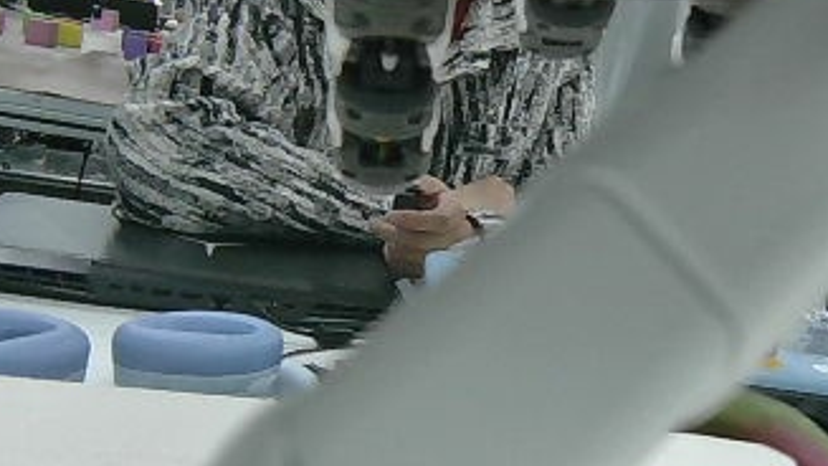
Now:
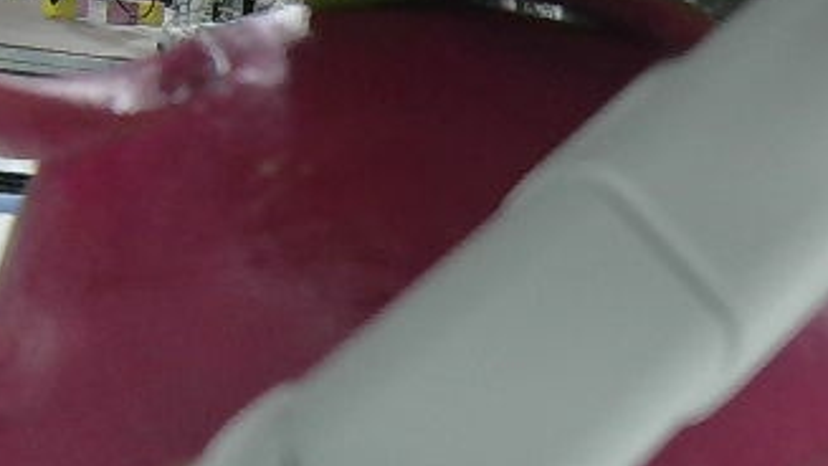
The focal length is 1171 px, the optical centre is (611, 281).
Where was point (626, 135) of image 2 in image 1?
moved
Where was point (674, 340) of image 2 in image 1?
moved
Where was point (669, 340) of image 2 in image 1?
moved
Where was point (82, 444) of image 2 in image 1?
out of view
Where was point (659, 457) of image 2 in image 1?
out of view
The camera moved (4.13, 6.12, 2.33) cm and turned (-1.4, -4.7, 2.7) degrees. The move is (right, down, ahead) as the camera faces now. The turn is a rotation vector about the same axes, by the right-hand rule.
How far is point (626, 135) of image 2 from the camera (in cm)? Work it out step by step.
Same point in image 1: it moved, so can't triangulate
Depth ≈ 6.7 cm
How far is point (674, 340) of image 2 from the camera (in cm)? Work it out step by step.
Same point in image 1: it moved, so can't triangulate
Depth ≈ 6.4 cm
